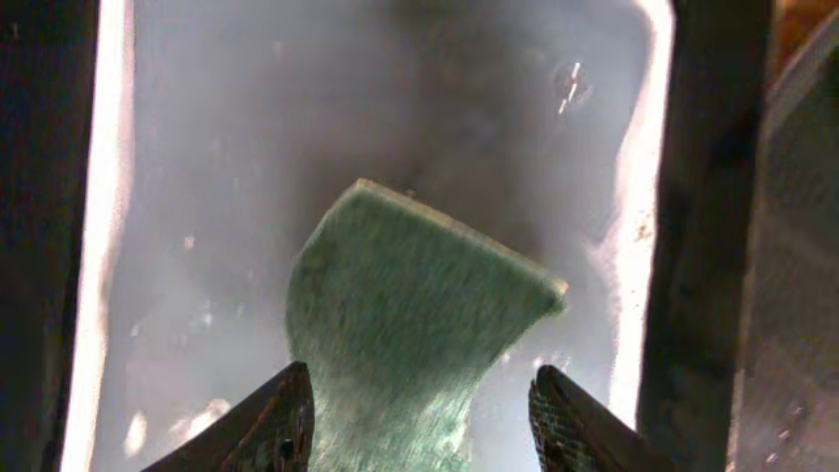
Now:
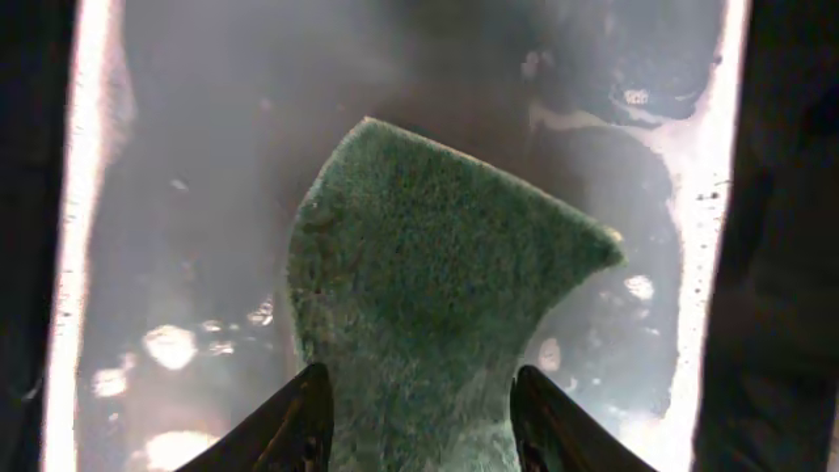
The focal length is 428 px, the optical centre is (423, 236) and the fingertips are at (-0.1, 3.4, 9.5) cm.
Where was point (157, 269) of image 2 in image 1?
[168, 286]
